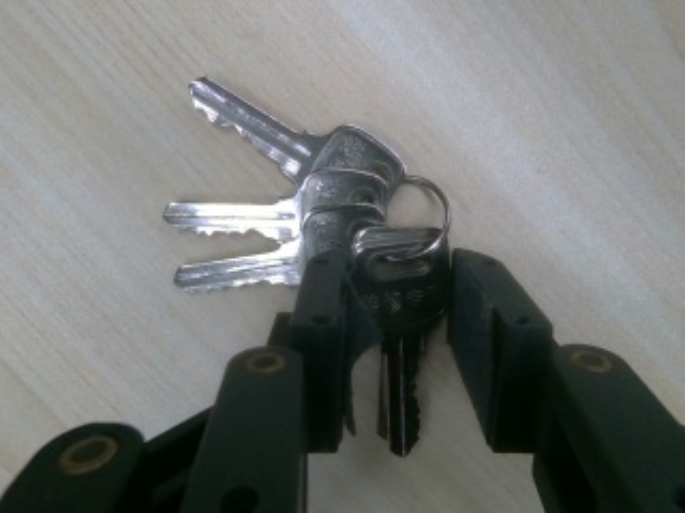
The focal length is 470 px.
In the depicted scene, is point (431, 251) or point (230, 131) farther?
point (230, 131)

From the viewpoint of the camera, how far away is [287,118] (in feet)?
0.363

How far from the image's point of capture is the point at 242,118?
11.0 centimetres

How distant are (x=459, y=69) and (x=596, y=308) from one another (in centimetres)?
6.7

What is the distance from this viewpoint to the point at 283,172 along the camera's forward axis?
10.8 centimetres

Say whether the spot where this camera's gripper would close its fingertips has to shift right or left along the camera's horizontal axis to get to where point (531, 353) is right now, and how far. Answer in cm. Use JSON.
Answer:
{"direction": "right", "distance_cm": 1.7}

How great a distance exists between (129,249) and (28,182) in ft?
0.096

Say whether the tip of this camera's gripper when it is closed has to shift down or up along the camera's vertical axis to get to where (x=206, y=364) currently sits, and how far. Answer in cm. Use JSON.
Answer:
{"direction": "down", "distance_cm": 2.1}

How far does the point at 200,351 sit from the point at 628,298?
0.355 feet

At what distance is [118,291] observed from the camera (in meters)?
0.119

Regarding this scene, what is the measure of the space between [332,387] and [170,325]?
6.2cm

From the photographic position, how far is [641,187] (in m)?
0.109

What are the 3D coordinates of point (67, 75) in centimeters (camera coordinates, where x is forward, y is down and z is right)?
(11.2, -4.3, -6.5)

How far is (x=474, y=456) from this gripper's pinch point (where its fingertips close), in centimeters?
5.2

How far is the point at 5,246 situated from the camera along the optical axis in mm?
118

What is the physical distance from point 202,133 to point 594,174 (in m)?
0.094

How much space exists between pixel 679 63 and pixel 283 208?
0.318ft

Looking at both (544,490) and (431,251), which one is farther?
(431,251)

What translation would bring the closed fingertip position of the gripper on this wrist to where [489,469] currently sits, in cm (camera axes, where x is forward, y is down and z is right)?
(0.8, 4.9, 2.6)

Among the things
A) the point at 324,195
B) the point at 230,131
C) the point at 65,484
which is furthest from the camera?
the point at 230,131

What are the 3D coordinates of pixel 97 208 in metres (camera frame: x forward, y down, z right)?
(0.116, -0.012, -0.060)

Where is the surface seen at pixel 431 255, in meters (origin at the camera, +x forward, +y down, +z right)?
(0.092, 0.000, 0.018)

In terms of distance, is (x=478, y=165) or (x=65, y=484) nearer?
(x=65, y=484)

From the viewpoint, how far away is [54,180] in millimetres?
116

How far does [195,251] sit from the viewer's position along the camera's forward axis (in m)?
0.116

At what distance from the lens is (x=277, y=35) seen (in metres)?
0.108

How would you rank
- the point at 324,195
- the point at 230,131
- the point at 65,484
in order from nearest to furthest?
the point at 65,484 < the point at 324,195 < the point at 230,131
